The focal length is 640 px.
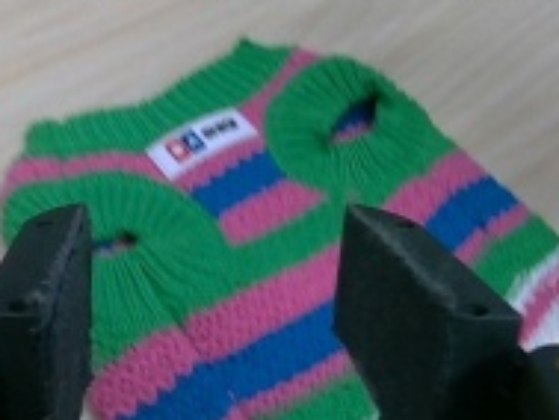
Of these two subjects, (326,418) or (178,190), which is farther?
(178,190)

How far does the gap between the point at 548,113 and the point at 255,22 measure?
0.411 feet

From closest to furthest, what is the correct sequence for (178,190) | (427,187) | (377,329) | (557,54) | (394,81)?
(377,329) → (178,190) → (427,187) → (394,81) → (557,54)

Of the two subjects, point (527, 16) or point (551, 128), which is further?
point (527, 16)

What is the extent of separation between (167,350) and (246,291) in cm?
2.9

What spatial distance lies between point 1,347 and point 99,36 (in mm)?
210

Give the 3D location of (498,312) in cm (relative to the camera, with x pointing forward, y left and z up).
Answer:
(7.7, -2.4, -1.1)

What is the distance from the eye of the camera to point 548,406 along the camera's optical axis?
2.70 inches

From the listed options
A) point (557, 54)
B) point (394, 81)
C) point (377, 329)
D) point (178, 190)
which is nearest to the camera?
point (377, 329)

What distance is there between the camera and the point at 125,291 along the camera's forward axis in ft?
0.56

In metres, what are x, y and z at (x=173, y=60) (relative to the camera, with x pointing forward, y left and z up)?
(0.256, 0.043, 0.060)

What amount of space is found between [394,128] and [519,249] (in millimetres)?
57

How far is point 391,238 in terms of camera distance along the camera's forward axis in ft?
0.30

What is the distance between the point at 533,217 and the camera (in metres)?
0.23

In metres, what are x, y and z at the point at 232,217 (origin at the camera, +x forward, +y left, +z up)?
(0.203, 0.015, -0.002)

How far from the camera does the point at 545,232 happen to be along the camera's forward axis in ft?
0.76

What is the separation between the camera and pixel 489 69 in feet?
0.97

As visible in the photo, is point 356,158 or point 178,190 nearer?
point 178,190

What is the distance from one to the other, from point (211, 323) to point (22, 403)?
4.09 inches

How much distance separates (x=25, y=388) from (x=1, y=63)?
7.77 inches

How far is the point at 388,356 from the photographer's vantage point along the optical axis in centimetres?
9.0

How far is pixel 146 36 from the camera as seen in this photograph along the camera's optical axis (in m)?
0.26

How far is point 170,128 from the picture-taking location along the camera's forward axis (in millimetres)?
225
